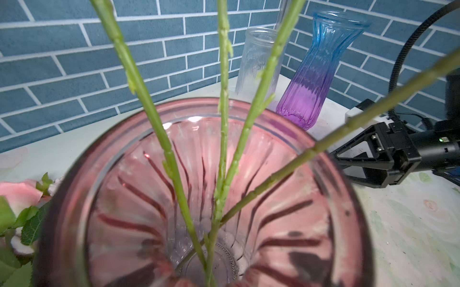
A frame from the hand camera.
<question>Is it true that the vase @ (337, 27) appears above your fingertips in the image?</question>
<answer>Yes.</answer>
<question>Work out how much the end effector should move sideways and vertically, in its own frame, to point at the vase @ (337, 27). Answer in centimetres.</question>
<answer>Right by 19.7 cm / up by 14.5 cm.</answer>
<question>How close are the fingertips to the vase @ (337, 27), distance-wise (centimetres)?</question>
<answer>Roughly 37.2 cm.</answer>
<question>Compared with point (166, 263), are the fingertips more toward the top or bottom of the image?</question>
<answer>Top.</answer>
